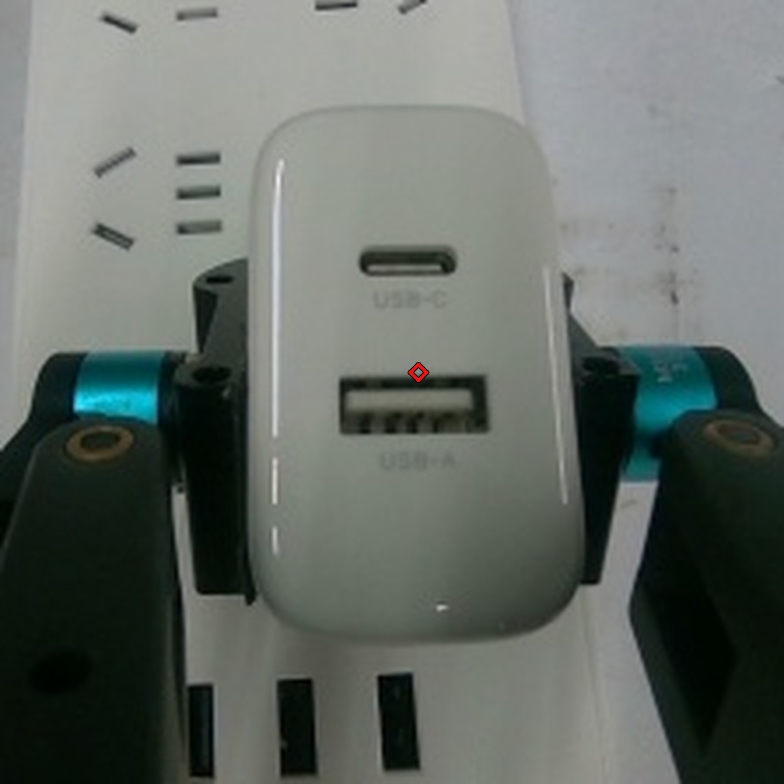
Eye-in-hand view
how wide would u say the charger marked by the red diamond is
3.2 centimeters

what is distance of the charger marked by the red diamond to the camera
7.7 centimeters

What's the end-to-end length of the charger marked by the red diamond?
5.6 centimeters

